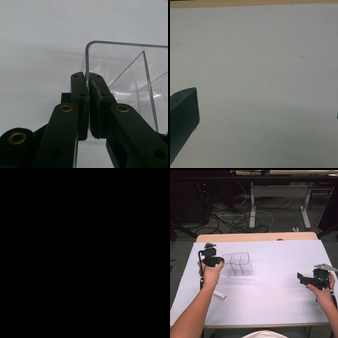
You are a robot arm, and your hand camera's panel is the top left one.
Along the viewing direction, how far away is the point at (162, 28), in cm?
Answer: It's 29.9 centimetres away.
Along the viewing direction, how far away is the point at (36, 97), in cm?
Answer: It's 18.8 centimetres away.
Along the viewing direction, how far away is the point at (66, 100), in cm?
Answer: It's 9.3 centimetres away.
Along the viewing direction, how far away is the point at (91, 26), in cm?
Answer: It's 24.8 centimetres away.
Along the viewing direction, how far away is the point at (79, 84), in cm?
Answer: It's 9.9 centimetres away.
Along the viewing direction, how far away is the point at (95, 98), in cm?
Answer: It's 9.0 centimetres away.
